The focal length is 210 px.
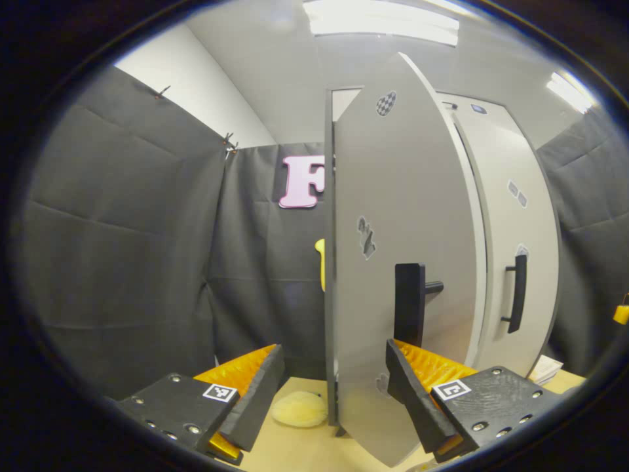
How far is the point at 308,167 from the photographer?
108.3 centimetres

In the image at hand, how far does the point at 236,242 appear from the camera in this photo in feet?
3.187

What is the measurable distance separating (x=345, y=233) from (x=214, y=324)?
893 millimetres

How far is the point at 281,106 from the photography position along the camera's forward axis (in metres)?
2.270

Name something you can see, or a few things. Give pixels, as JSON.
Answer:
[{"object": "tabletop", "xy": [306, 450]}]

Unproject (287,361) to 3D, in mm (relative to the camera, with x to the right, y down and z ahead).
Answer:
(-143, 667, 818)

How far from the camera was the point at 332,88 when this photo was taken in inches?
17.74

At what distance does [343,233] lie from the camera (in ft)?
1.168

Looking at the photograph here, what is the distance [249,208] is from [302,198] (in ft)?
0.903

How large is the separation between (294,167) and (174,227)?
0.709 metres

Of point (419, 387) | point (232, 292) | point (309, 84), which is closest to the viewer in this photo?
point (419, 387)

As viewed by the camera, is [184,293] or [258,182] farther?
[258,182]

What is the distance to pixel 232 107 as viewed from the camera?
172.3 centimetres

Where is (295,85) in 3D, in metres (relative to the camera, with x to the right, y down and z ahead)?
(-0.266, -1.954, 1.812)

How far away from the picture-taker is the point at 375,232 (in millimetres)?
271

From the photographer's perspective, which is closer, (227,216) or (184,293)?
(184,293)

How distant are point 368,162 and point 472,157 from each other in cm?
21.2

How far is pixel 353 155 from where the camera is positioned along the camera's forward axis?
33.7cm
